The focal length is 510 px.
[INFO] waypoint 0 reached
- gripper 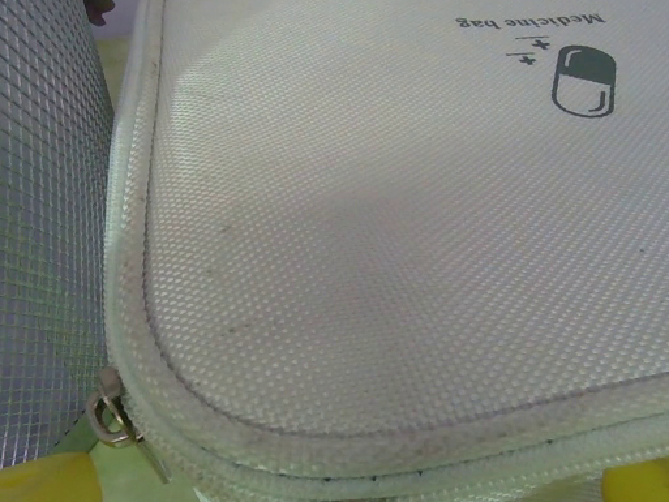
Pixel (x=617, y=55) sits 15.1 centimetres from the camera.
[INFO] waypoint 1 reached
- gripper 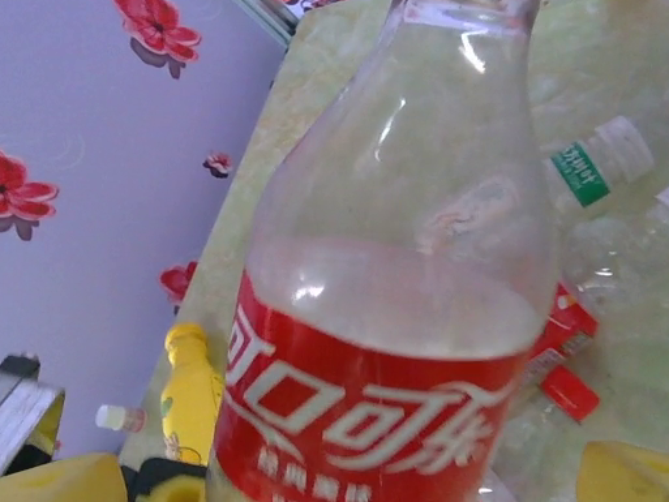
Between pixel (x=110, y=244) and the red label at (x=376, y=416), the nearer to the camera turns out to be the red label at (x=376, y=416).
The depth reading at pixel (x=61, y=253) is 60.9 centimetres.
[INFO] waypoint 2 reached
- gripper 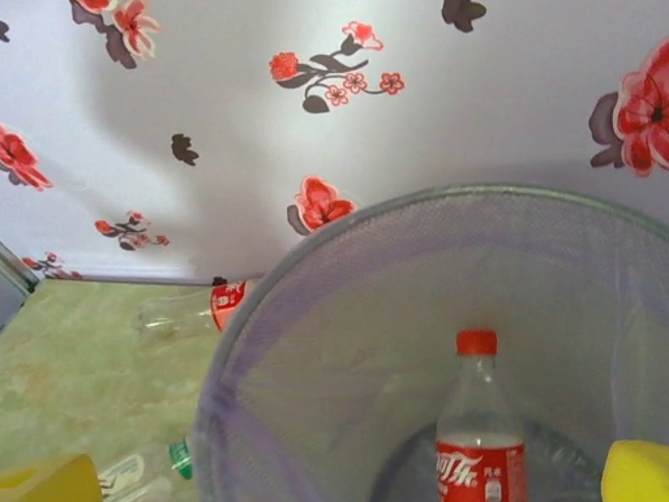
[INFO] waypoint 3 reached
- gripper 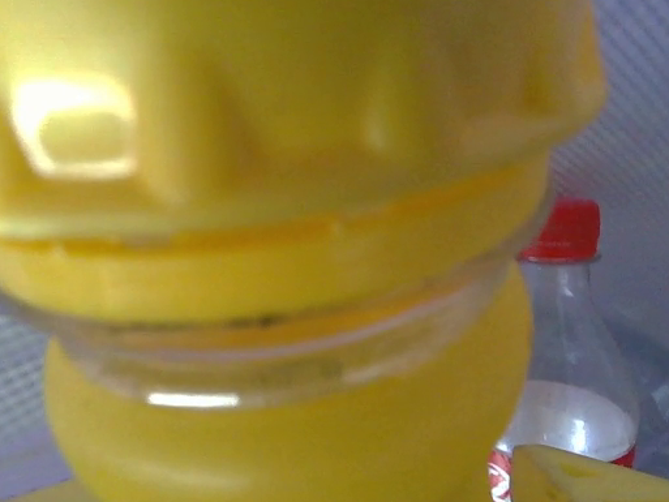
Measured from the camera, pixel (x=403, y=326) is 6.3 centimetres away.
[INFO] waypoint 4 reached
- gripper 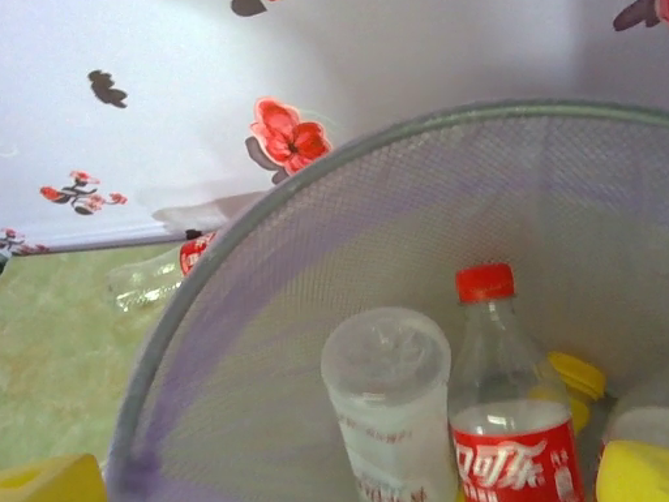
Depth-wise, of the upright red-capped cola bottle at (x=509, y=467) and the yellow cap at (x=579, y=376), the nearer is the upright red-capped cola bottle.
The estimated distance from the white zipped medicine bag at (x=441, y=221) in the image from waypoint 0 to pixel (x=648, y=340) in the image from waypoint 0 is 4.1 centimetres.
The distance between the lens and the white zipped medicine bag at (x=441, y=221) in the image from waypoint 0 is 10.0 centimetres.
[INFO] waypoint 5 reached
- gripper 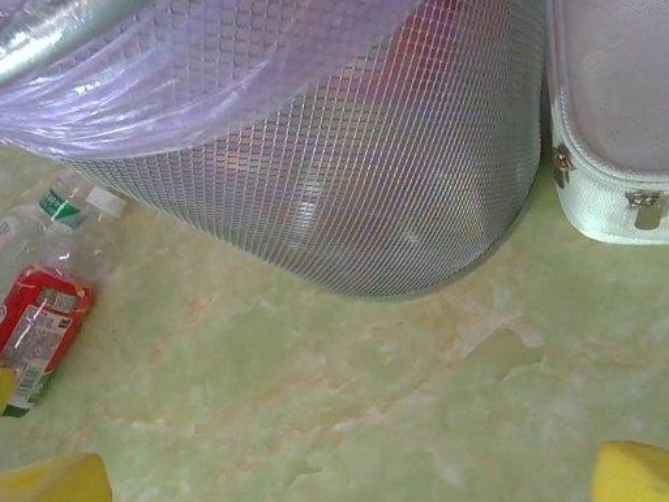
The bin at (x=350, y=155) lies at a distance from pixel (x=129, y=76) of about 8.1 centimetres.
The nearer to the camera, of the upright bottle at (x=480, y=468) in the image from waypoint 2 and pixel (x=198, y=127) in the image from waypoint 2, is the upright bottle at (x=480, y=468) in the image from waypoint 2.
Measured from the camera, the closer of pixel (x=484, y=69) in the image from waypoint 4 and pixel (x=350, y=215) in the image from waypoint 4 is pixel (x=350, y=215) in the image from waypoint 4.
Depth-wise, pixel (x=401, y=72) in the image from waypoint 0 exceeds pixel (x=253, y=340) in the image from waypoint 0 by 6.0 centimetres.
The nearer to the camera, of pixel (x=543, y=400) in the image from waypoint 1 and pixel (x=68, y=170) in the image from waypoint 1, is pixel (x=543, y=400) in the image from waypoint 1.
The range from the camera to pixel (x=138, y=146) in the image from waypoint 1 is 65.6 centimetres.
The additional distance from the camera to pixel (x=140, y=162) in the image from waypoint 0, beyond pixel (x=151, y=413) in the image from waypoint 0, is 3.4 centimetres.
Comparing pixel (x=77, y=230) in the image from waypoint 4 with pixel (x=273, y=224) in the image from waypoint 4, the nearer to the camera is pixel (x=273, y=224) in the image from waypoint 4.
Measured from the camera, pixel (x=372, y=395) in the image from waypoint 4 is 24.8 centimetres away.
